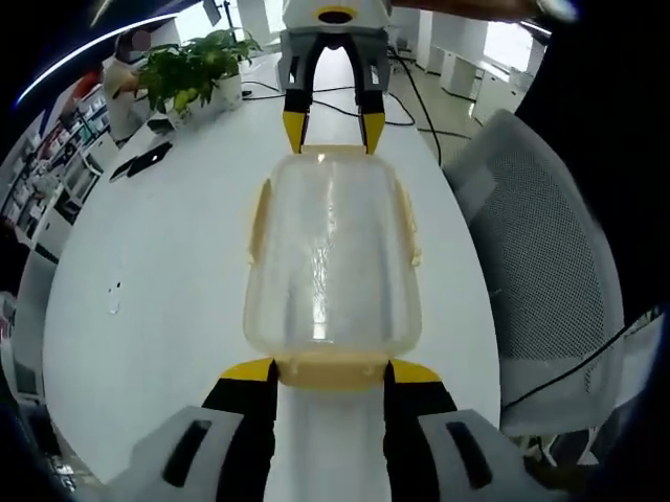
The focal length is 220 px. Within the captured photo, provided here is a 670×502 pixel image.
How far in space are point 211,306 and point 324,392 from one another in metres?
0.165

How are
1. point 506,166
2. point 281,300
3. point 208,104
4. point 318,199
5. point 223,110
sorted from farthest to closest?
point 223,110 → point 208,104 → point 506,166 → point 318,199 → point 281,300

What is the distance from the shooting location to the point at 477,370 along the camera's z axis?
192mm

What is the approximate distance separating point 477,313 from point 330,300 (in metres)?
0.204

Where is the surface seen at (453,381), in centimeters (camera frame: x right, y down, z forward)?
(13.4, 13.5, 19.1)

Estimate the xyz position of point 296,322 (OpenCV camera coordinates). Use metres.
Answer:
(-0.022, 0.039, 0.130)

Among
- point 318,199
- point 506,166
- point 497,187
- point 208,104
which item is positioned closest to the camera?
point 318,199

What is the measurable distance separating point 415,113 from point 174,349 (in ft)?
8.882

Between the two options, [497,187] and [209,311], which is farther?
[497,187]

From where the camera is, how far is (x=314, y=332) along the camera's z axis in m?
0.129

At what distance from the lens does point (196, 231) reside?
11.64 inches

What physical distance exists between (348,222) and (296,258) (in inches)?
1.77

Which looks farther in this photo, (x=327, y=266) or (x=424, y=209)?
(x=424, y=209)

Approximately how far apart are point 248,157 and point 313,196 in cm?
29.2

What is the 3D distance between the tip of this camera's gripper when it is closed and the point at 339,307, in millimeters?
24

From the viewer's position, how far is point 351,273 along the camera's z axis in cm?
14.3

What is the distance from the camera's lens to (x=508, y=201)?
0.248m

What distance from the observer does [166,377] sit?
0.640ft

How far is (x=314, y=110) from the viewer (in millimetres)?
458

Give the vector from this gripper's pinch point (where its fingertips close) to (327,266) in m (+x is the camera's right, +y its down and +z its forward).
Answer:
(-0.001, -0.046, 0.021)

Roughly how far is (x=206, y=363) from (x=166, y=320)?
0.090 meters

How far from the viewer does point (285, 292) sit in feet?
0.451

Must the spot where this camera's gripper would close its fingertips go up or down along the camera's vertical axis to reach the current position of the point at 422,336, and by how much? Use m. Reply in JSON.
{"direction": "down", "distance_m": 0.034}

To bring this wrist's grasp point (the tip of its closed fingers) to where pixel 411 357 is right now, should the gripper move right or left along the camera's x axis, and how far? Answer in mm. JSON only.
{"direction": "right", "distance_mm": 87}

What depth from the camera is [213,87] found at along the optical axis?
16.38 inches

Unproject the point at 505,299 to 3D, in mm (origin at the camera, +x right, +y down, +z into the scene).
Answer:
(248, 59, 244)

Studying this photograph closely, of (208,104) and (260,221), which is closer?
(260,221)
